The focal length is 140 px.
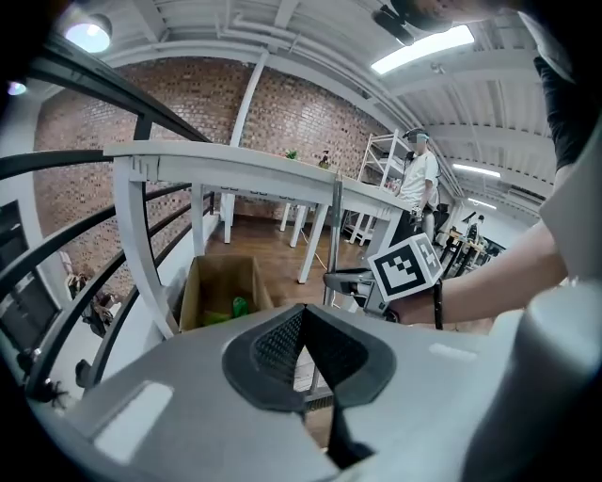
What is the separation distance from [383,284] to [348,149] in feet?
8.49

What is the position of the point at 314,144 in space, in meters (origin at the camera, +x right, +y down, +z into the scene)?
(0.175, -1.433, 1.891)

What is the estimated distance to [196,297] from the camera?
1.706 ft

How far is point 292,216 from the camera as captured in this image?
2.23 metres

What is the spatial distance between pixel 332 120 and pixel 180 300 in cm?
276.8

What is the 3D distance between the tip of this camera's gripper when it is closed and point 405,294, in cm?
12.1

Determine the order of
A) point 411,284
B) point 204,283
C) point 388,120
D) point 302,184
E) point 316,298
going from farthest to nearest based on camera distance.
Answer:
point 388,120
point 316,298
point 204,283
point 302,184
point 411,284

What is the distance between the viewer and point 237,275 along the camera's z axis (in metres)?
0.73

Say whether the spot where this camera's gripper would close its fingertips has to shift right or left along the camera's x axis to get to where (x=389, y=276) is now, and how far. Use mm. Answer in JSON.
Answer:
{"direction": "right", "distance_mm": 102}

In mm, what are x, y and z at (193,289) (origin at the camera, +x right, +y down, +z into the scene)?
(-460, 208, 493)

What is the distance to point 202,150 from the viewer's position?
0.596 ft

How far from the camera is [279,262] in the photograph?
1.26m

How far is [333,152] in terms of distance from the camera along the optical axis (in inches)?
80.21

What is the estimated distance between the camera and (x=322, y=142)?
75.32 inches

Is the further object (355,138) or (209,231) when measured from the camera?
(355,138)

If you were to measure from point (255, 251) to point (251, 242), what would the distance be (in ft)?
0.64

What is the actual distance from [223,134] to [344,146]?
183.2 centimetres

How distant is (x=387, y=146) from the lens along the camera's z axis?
2.00 metres

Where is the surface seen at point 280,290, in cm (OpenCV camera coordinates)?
(-15.5, 35.2, 95.4)

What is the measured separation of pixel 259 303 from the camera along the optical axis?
621mm

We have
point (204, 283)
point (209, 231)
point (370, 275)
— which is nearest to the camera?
point (370, 275)

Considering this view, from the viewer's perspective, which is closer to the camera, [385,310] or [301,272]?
[385,310]

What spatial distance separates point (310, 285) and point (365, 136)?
2.65m

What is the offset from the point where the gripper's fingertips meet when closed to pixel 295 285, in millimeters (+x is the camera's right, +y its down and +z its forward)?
(-61, 288, 922)

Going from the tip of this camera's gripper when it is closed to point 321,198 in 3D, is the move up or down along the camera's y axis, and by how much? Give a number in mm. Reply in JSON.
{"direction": "up", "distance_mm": 148}

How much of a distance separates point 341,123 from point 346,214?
1.59 metres

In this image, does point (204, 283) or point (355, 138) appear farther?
point (355, 138)
